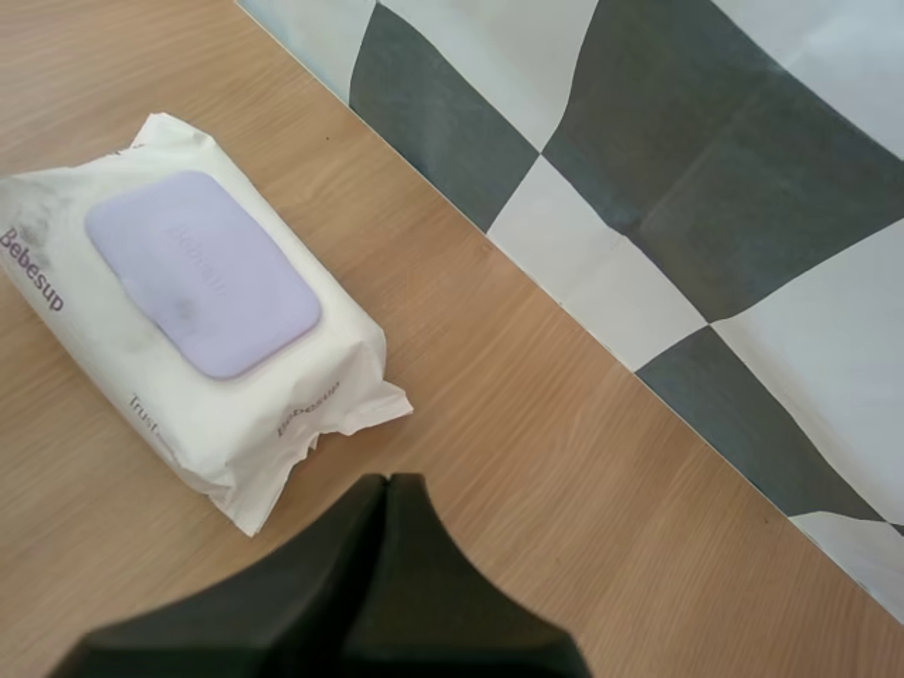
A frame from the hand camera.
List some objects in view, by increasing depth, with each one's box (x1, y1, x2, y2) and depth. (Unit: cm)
1. white wet wipes pack: [0, 114, 411, 535]; 25.9 cm
2. checkered cloth: [242, 0, 904, 622]; 26.9 cm

